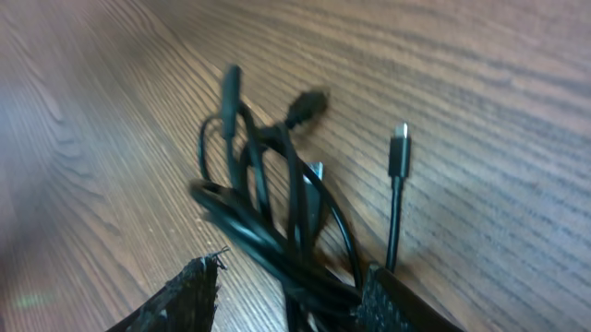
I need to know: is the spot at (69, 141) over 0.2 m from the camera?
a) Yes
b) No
a)

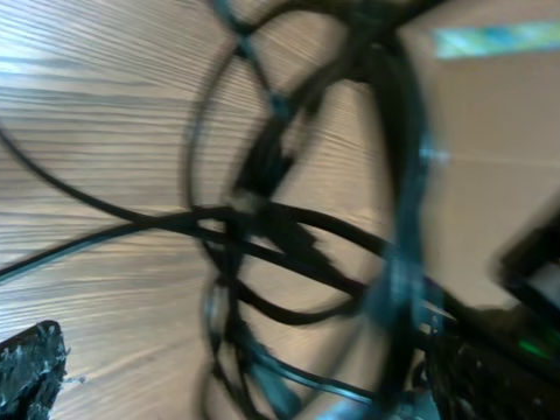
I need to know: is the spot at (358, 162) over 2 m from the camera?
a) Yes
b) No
b)

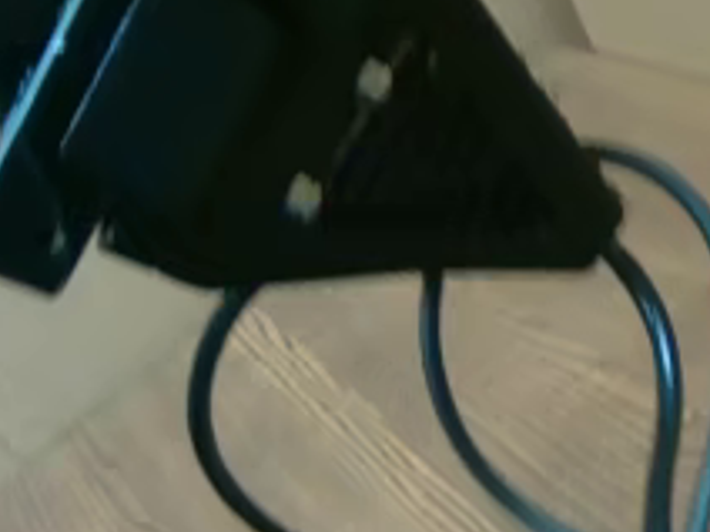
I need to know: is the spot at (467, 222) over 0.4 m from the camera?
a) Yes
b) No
b)

